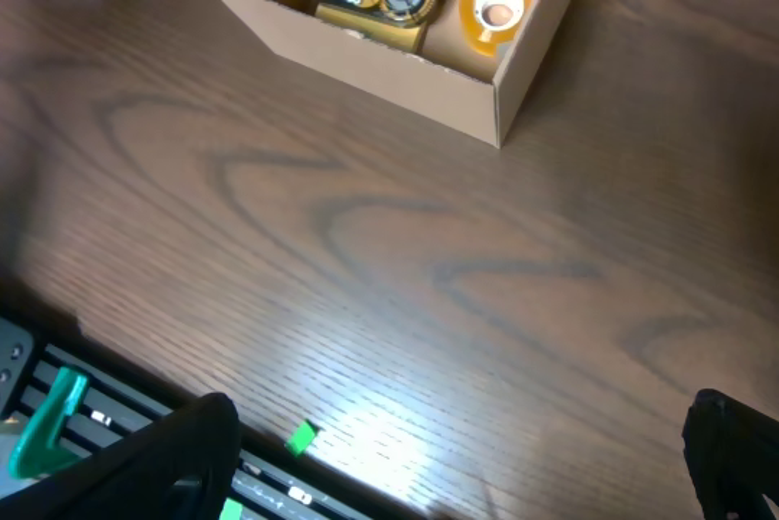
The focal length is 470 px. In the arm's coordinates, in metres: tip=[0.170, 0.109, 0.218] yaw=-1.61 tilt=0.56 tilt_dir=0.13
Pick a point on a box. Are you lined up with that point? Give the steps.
Box: at (473, 103)
Spot straight below the gripper: (491, 349)
Error right in the picture ~ -0.007 m
Error up in the picture ~ 0.144 m
Picture right, in the arm's axes = (cos(yaw), sin(yaw)) = (cos(-1.61), sin(-1.61)) = (-0.039, -0.999)
Picture up, in the arm's axes = (-sin(yaw), cos(yaw)) = (0.999, -0.039)
Move = error right * picture right + error up * picture up = -0.007 * (-0.039, -0.999) + 0.144 * (0.999, -0.039) = (0.144, 0.001) m
Goal = tip + move = (0.170, 0.109) + (0.144, 0.001) = (0.314, 0.110) m
Length of the move = sqrt(0.144**2 + 0.001**2) = 0.144 m
Lined up (within 0.02 m)? 0.144 >= 0.02, so no
